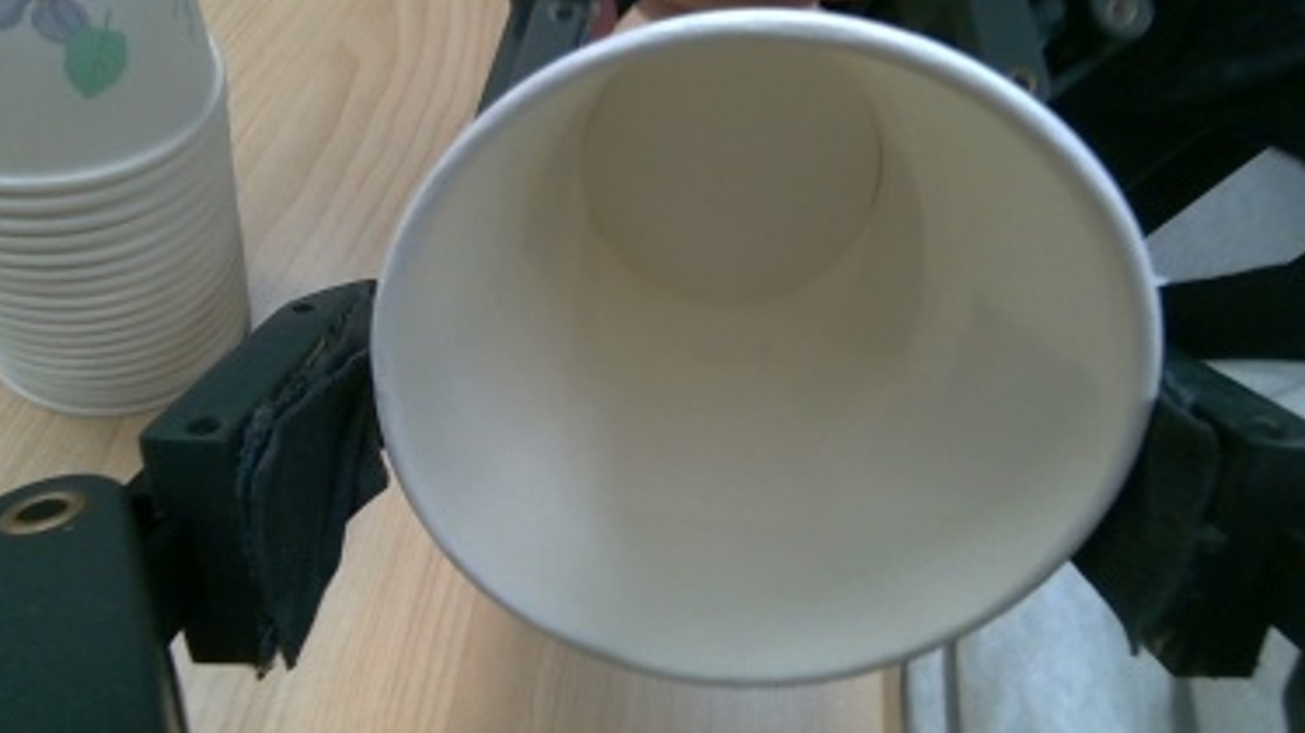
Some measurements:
Can the hand, opened 5 cm, get around the white paper cup at x=765, y=326?
No
Tell me how far it is between the top cup at x=40, y=68 and the white paper cup at x=765, y=326. I need it in centimetres.
13.6 cm
